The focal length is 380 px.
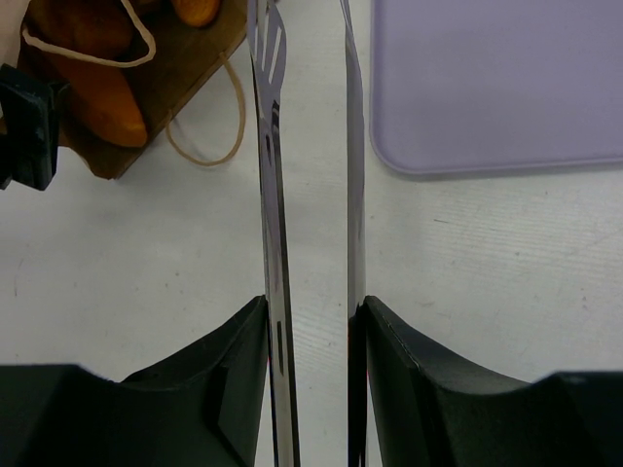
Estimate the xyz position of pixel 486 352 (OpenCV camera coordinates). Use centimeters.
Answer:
(10.7, 7.2, 24.4)

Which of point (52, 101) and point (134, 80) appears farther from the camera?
point (134, 80)

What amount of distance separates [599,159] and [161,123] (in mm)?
354

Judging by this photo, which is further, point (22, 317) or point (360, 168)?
point (22, 317)

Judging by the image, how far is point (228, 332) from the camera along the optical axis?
0.101 metres

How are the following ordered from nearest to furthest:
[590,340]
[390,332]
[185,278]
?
[390,332] → [590,340] → [185,278]

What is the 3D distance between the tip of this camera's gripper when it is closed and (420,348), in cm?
6.4

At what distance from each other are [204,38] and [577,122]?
0.311m

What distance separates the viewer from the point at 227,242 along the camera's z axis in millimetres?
327

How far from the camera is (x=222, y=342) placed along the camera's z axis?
0.093 meters

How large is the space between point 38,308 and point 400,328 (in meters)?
0.452

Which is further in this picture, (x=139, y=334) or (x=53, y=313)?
(x=53, y=313)

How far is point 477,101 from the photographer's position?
10.20 inches

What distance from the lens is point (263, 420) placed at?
0.977 feet

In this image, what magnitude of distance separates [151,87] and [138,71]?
0.087ft

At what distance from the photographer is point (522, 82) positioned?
250 mm

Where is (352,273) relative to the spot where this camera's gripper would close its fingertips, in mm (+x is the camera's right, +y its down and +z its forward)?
(26, 7, 132)

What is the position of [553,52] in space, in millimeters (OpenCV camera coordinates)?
(151, -122, 245)

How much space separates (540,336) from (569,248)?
57 mm

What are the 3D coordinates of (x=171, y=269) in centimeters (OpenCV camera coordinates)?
(-13.4, 2.7, 34.8)

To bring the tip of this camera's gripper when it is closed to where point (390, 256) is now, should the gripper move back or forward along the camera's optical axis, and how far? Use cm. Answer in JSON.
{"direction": "forward", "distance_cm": 12.4}

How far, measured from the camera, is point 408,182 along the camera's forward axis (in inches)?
10.75

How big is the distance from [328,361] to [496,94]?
0.220m

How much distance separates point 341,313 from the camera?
0.927 feet

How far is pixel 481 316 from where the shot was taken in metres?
0.247

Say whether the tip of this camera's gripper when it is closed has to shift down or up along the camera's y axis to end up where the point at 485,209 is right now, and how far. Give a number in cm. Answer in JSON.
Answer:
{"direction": "up", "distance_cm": 3.8}

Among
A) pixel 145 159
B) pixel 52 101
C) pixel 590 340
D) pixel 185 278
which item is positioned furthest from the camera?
pixel 145 159
